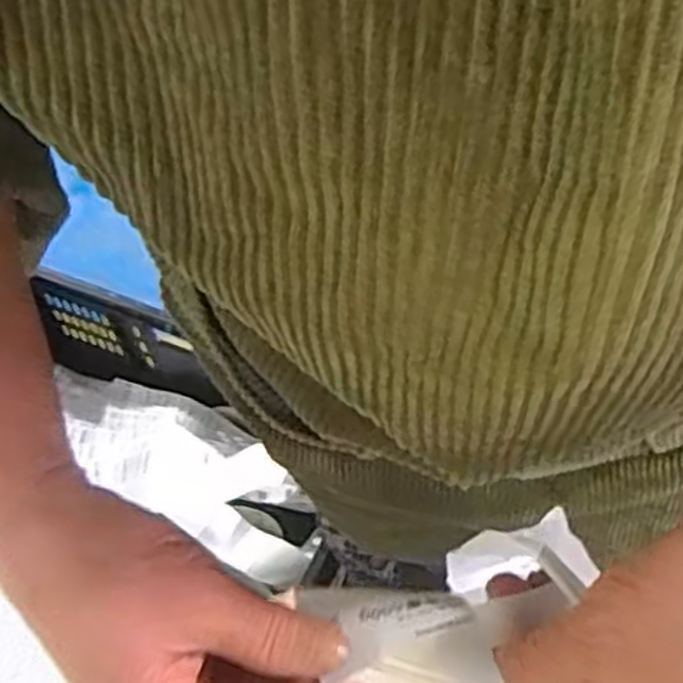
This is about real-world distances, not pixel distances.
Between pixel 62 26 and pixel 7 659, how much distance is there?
31.1cm

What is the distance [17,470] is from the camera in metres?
0.283

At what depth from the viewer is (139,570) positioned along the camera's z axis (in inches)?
10.81

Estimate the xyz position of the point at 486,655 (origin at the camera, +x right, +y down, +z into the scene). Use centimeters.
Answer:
(4.8, 10.5, 28.9)

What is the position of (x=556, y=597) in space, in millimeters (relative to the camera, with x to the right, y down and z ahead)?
(76, 91, 308)

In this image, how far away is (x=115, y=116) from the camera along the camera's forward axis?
224 mm

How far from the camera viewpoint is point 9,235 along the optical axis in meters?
0.344

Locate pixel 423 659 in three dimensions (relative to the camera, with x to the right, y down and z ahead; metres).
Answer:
(0.028, 0.108, 0.293)

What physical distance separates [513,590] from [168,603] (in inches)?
4.70

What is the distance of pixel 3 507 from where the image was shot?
27.7 cm

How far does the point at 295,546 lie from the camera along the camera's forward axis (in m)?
1.141

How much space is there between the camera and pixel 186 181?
0.231 m

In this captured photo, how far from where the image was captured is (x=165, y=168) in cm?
23.1

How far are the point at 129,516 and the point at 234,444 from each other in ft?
3.116

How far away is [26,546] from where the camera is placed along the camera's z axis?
27.4 cm
